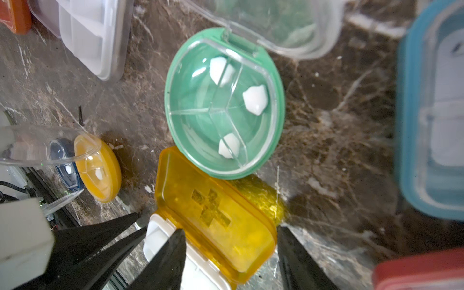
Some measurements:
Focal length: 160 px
Q: Estimate the distance between the fingertips and the round green pillbox at column 223, row 105.
A: About 7.2 cm.
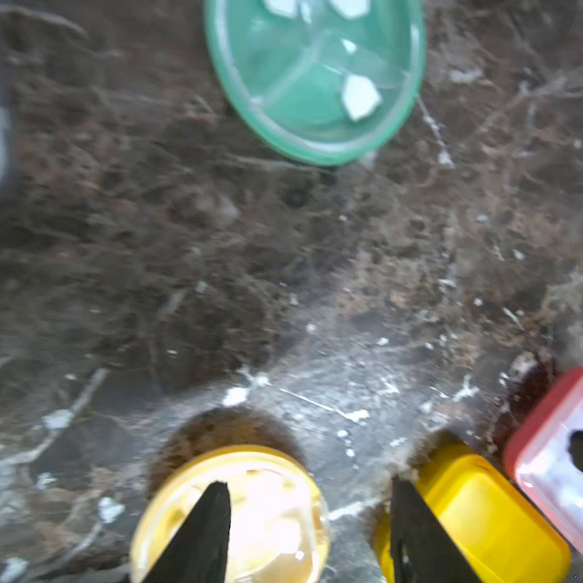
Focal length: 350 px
Q: Estimate the distance between the fingertips and the round yellow box at column 279, row 528.
A: About 6.0 cm.
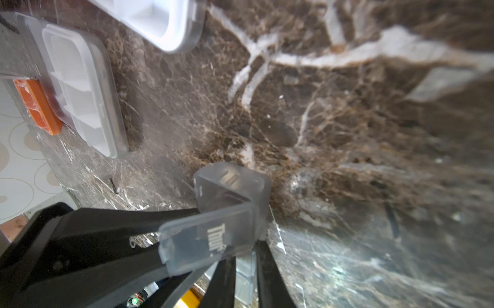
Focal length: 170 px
Q: Estimate the distance between the fingertips and the white pillbox at column 160, row 20.
A: About 11.8 cm.
